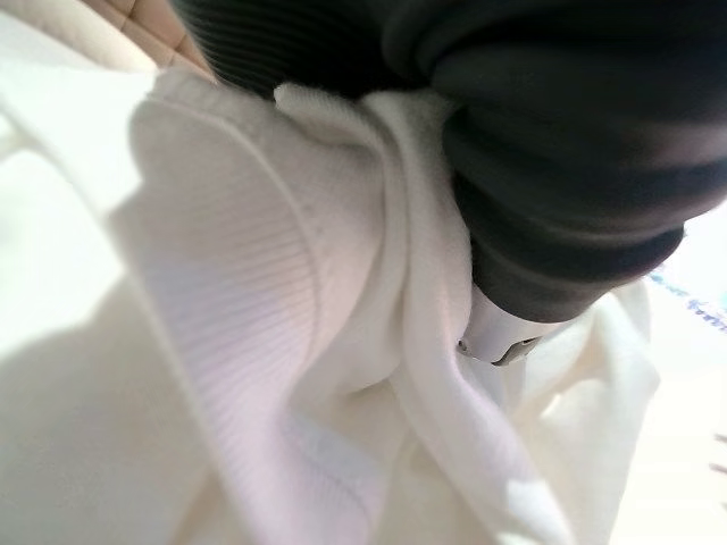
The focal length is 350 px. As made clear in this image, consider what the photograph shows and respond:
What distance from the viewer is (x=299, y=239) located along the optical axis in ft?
0.244

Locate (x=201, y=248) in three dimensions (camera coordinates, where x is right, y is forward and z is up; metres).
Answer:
(-0.033, 0.068, 0.008)

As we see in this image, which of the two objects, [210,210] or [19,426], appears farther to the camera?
[19,426]

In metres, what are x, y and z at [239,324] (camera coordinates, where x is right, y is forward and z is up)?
(-0.026, 0.069, -0.006)

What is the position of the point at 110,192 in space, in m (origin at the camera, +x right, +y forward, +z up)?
(-0.048, 0.065, 0.018)

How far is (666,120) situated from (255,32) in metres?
0.074

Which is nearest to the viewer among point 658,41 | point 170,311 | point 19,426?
point 658,41

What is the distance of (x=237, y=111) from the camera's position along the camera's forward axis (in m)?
0.074

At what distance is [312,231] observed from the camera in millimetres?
75

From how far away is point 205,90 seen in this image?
7.5 cm

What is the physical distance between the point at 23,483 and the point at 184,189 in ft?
0.325

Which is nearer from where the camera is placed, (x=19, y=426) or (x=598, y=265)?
(x=598, y=265)

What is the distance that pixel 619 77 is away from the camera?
45mm

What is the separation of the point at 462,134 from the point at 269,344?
0.056 meters

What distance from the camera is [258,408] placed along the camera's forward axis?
75 mm

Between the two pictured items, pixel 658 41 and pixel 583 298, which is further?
pixel 583 298

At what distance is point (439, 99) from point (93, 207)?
2.68 inches

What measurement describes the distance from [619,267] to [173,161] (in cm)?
9.1

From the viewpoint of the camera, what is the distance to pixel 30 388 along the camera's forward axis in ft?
0.338

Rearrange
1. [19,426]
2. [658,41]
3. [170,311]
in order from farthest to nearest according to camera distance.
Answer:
[19,426], [170,311], [658,41]

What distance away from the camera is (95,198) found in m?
0.064

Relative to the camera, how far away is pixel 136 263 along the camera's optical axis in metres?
0.061
